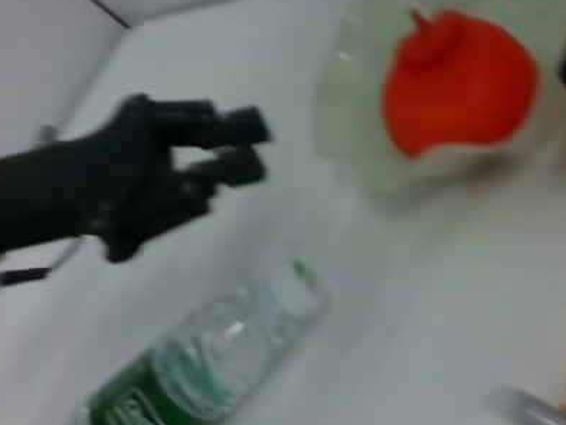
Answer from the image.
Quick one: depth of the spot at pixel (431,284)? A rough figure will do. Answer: 46 centimeters.
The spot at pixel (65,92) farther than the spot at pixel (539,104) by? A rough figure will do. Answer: 56 centimeters.
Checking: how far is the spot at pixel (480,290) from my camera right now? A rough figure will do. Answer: 44 centimeters.
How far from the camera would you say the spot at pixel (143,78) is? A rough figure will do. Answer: 92 centimeters.
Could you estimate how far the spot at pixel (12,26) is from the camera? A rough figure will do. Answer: 98 centimeters.
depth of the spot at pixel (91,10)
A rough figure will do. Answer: 104 centimeters.
